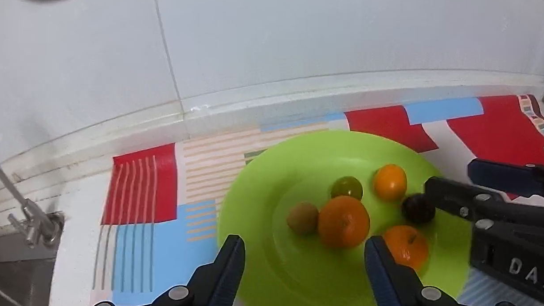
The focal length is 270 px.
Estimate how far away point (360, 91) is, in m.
0.318
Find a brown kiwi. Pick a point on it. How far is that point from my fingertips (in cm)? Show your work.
Where the fingertips would meet: pixel (303, 243), depth ≈ 13.1 cm
Brown kiwi: pixel (303, 219), depth ≈ 21.3 cm
Ahead = object depth - fingertip depth = 21.3 - 13.1 = 8.2 cm
Right of the fingertips ≈ -0.1 cm
Down from the fingertips ≈ 0.3 cm
Total distance = sqrt(ahead^2 + right^2 + down^2) = sqrt(8.2^2 + (-0.1)^2 + 0.3^2) = 8.2 cm
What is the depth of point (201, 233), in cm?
22.8
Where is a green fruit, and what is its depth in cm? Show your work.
Location: (346, 187)
Edge pixels: (331, 186), (362, 188)
Apparent span = sqrt((362 - 331)^2 + (188 - 186)^2) = 31 px
True span ≈ 2.8 cm
Depth = focal length * true span / apparent span = 270 * 2.8 / 31 = 24.4 cm
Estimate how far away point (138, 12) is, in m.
0.191
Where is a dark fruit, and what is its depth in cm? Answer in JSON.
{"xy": [416, 209], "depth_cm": 21.3}
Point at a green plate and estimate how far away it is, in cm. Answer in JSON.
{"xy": [263, 270], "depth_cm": 19.3}
